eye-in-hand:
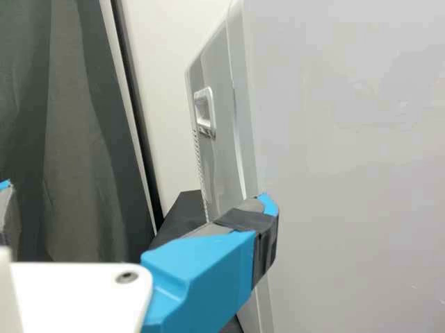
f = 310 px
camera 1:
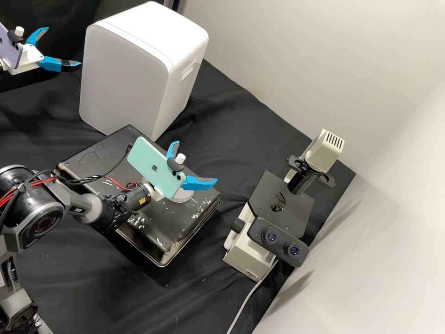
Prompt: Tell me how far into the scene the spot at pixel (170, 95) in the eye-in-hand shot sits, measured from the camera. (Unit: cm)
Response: 96.6 cm

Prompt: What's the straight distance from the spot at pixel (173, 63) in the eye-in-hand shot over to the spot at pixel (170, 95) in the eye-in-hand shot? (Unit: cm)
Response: 9.7 cm

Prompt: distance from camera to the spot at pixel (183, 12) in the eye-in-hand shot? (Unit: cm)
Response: 91.8 cm

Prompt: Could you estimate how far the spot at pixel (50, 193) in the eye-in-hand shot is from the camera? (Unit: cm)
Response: 85.5 cm

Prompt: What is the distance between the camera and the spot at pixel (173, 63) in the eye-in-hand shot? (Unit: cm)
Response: 94.6 cm

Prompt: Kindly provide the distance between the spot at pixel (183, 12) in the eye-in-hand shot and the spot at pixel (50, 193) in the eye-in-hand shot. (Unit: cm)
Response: 63.5 cm

